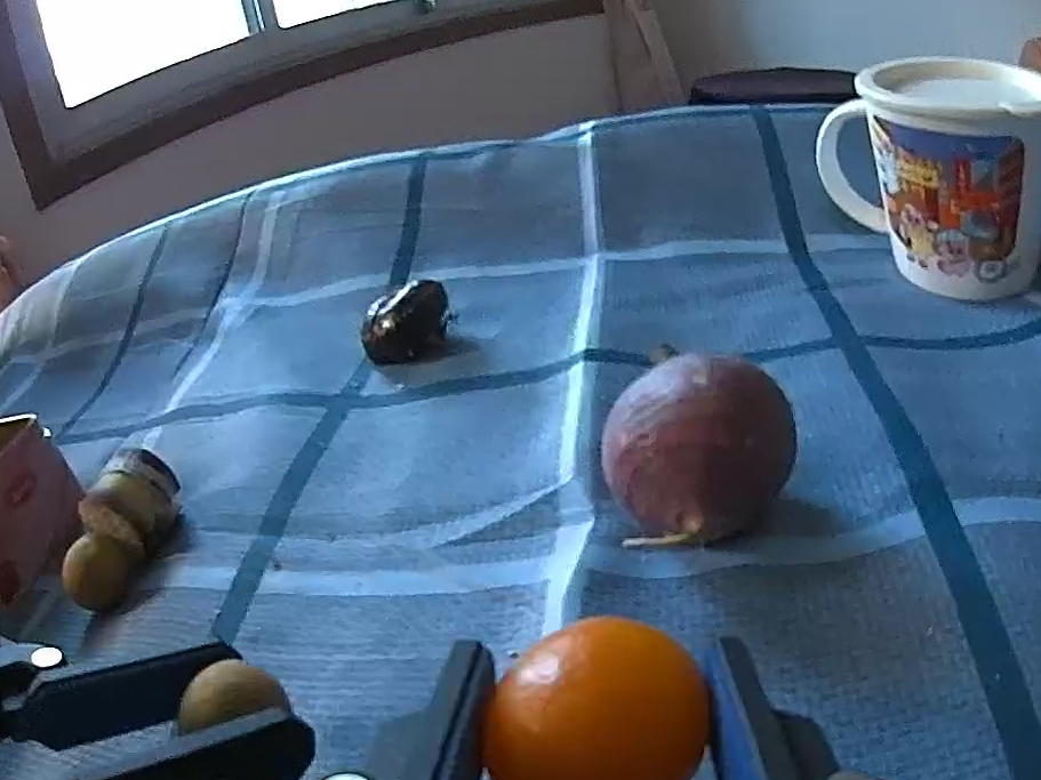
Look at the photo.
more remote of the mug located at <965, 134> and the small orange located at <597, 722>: The mug.
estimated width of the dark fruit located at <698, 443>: 5 centimetres.
